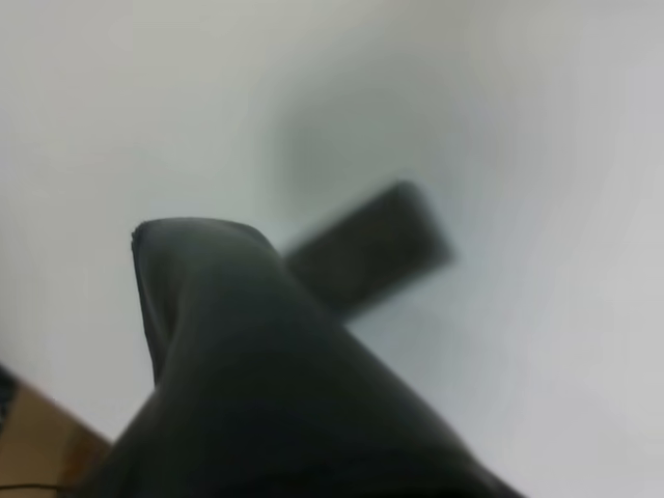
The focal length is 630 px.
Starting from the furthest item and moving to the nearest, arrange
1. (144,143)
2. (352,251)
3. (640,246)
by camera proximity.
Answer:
(144,143) > (352,251) > (640,246)

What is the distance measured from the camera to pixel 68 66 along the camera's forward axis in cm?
49.8

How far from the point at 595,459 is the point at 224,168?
284mm

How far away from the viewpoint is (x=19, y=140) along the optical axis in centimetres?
52.3

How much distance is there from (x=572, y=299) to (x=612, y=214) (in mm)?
47

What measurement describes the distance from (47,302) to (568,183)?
0.400 meters

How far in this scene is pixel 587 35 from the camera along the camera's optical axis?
12.99 inches

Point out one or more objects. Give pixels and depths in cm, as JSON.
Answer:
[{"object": "grey block", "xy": [374, 250], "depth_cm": 37.8}]

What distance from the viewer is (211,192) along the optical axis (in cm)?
43.7

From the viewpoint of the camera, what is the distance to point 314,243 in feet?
1.304

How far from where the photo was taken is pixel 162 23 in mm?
459

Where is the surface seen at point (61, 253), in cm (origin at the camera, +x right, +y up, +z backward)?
(-21.7, 0.7, -50.2)

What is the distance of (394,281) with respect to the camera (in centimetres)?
37.1

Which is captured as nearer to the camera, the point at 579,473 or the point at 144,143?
the point at 579,473

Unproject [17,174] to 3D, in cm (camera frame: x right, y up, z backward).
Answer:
(-26.2, 7.1, -52.4)

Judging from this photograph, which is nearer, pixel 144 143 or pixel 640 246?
pixel 640 246

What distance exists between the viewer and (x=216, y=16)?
44.0cm

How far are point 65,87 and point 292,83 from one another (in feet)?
0.668
